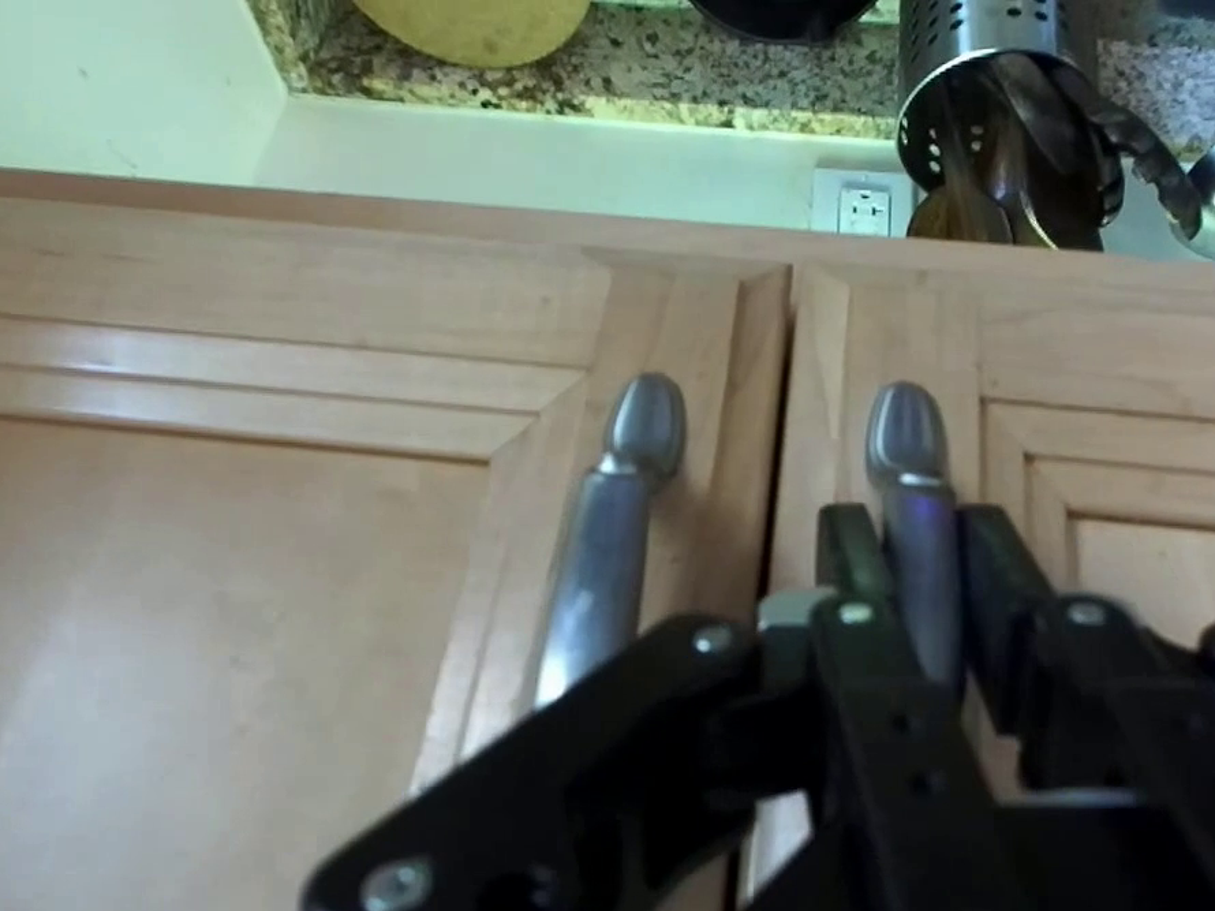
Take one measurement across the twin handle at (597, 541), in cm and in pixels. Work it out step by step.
Actual span ~ 1.4 cm
Endpoints: (564, 532), (645, 554)
Span in pixels = sqrt((645 - 564)**2 + (554 - 532)**2) = 84 px
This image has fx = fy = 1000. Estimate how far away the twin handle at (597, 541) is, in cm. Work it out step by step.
Distance from the camera = focal length * actual span / span in pixels = 1000 * 1.4 / 84 = 16.7 cm
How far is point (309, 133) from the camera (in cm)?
70.0
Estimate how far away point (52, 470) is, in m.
0.208
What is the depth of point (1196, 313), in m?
0.215
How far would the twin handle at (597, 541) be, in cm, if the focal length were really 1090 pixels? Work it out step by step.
Distance from the camera = focal length * actual span / span in pixels = 1090 * 1.4 / 84 = 18.2 cm
